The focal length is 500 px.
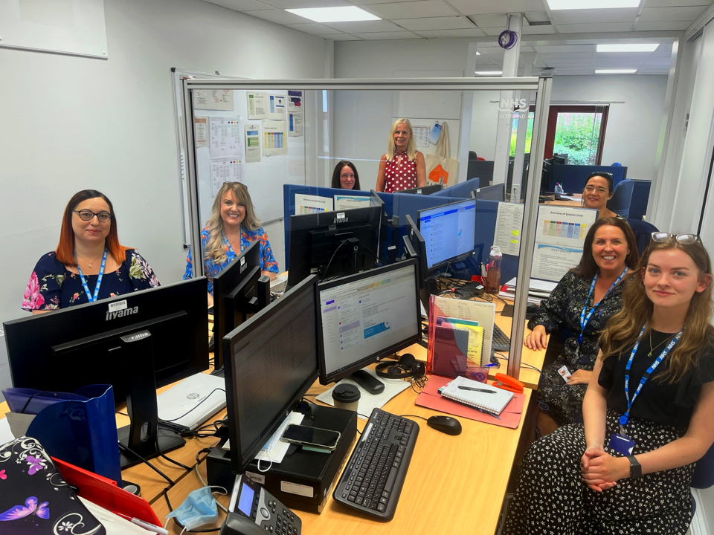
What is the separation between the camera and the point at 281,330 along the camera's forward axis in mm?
1339

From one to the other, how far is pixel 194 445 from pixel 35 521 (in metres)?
0.67

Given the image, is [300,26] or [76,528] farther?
[300,26]

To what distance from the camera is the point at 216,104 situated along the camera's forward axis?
412cm

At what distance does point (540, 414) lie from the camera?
2.32 meters

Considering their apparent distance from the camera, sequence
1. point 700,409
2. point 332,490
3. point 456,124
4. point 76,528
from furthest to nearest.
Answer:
point 456,124 > point 700,409 > point 332,490 > point 76,528

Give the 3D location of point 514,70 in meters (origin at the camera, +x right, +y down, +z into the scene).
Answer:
(1.53, -1.92, 4.89)

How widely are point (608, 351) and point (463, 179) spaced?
399cm

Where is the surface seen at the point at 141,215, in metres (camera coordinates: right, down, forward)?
(-1.54, -0.37, 3.60)

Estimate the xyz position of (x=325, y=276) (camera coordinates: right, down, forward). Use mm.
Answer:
(-154, 45, 2453)

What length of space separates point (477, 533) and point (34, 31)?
3189mm

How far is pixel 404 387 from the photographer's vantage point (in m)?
1.83

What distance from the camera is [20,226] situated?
281 cm

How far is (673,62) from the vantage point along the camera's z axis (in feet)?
16.6

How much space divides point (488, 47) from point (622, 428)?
201 inches

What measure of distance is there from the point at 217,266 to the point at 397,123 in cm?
188

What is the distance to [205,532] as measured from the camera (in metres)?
1.16

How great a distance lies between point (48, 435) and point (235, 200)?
2.05 meters

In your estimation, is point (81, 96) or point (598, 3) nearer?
point (81, 96)

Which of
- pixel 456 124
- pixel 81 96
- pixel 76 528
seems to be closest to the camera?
pixel 76 528

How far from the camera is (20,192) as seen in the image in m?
2.79

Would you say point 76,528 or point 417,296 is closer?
point 76,528

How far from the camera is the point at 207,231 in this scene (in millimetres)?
3018
